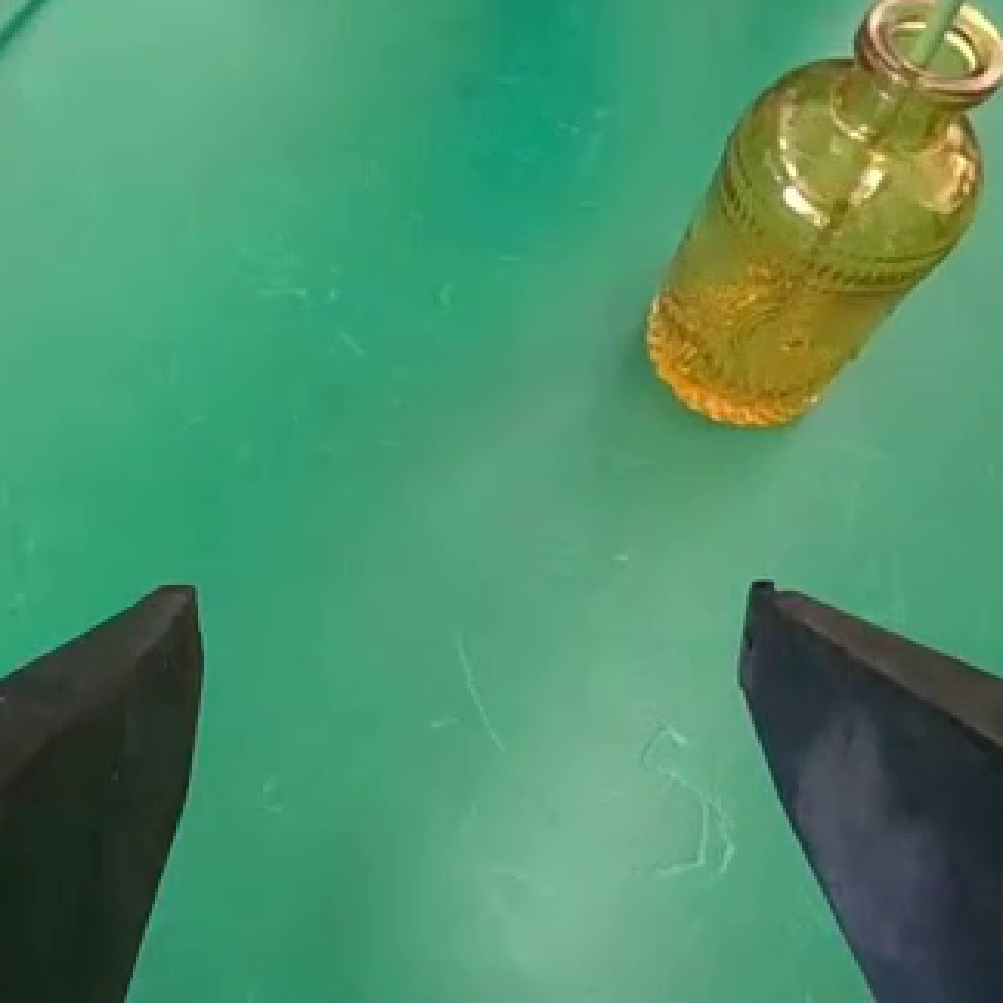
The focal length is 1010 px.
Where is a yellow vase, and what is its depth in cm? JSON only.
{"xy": [831, 224], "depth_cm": 24.9}
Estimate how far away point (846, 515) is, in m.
0.31
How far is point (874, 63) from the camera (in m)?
0.23
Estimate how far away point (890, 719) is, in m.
0.08
